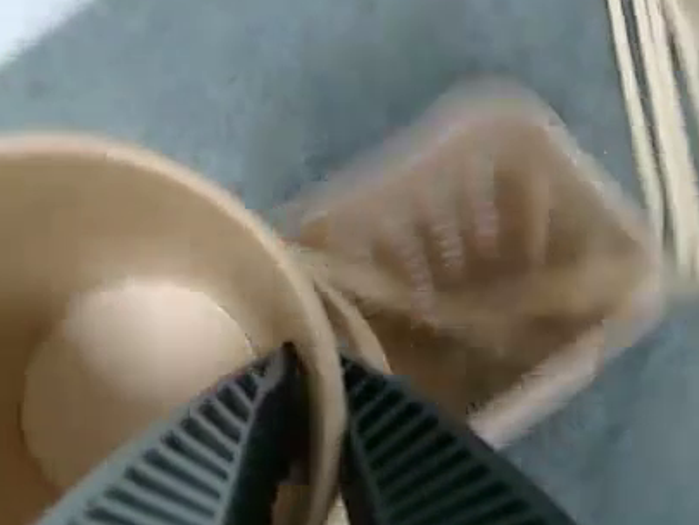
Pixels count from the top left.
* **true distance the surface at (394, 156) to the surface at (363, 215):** 1.2 inches
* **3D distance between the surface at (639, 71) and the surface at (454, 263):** 4.7 inches
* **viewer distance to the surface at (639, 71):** 13.6 inches
